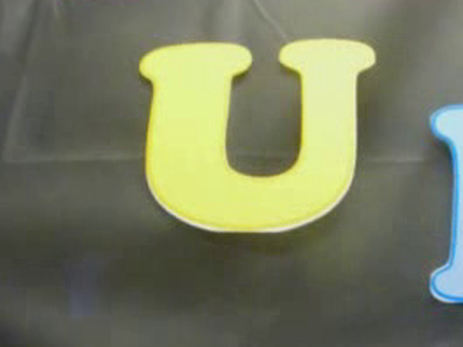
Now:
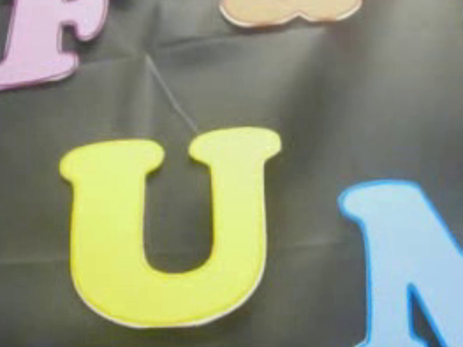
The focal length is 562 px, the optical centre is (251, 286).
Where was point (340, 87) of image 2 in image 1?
[434, 14]
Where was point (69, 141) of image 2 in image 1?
[151, 42]
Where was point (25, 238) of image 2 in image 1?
[97, 135]
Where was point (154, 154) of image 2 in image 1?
[241, 58]
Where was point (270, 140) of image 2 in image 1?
[364, 53]
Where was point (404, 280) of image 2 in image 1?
out of view
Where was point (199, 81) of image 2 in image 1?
out of view
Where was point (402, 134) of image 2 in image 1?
out of view
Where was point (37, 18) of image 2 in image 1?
out of view
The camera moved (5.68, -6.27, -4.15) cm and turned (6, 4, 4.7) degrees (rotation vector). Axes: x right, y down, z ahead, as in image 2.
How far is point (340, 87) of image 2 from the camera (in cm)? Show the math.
Same point in image 1: (434, 14)
Lens distortion: too large to triangulate
Depth by eye ≈ 90.9 cm
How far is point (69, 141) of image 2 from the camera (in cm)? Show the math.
Same point in image 1: (151, 42)
Lens distortion: too large to triangulate
Depth by eye ≈ 89.8 cm
